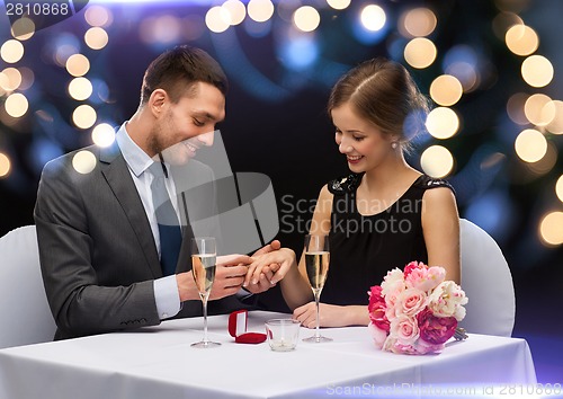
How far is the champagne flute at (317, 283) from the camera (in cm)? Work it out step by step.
Opposite edges: (317, 234), (317, 343)
Physical size ≈ 22.0 cm
Size in the image = 343 - 234 = 109 px
Focal length ≈ 850 px
Distance = focal length × physical size / size in the image = 850 × 22.0 / 109 = 171.6 cm
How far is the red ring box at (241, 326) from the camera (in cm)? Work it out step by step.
Opposite edges: (233, 311), (259, 343)
Physical size ≈ 8.3 cm
Size in the image = √((259 - 233)² + (343 - 311)²) = 41 px
Distance = focal length × physical size / size in the image = 850 × 8.3 / 41 = 172.1 cm
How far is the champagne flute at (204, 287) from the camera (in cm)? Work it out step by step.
Opposite edges: (206, 237), (205, 348)
Physical size ≈ 21.6 cm
Size in the image = √((206 - 205)² + (348 - 237)²) = 111 px
Distance = focal length × physical size / size in the image = 850 × 21.6 / 111 = 165.4 cm
